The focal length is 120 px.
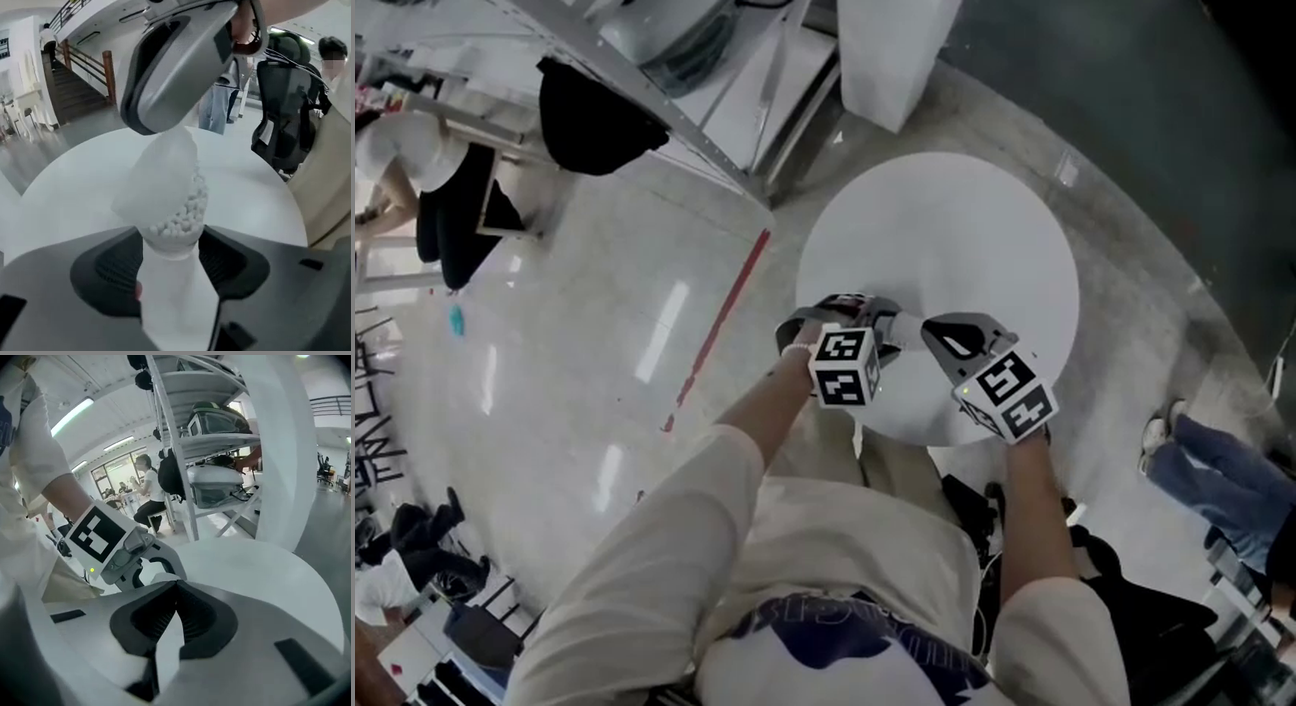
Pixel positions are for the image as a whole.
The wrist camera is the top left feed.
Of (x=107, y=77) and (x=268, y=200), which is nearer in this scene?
(x=268, y=200)

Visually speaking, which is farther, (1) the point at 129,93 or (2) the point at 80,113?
(2) the point at 80,113

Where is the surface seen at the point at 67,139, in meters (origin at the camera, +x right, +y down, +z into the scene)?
(-1.521, -0.493, 1.334)

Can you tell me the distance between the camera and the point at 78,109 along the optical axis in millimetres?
1928

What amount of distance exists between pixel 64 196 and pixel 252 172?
352mm

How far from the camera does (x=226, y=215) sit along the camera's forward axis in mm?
168

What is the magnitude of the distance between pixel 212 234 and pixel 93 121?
243.1 centimetres

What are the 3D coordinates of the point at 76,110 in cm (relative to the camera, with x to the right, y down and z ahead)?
(-204.2, -131.9, 189.7)

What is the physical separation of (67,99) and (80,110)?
48.6 centimetres

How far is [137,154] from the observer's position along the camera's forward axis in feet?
0.854

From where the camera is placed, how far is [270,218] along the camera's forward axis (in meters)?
0.160

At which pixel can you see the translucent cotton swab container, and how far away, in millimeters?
(180, 224), 69 millimeters

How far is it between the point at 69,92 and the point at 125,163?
3.457 metres

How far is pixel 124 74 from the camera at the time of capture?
0.208 feet

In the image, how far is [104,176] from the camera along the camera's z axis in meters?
0.209

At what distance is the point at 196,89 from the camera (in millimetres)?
59

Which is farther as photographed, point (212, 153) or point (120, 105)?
point (212, 153)

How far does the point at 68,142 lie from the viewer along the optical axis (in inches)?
50.12
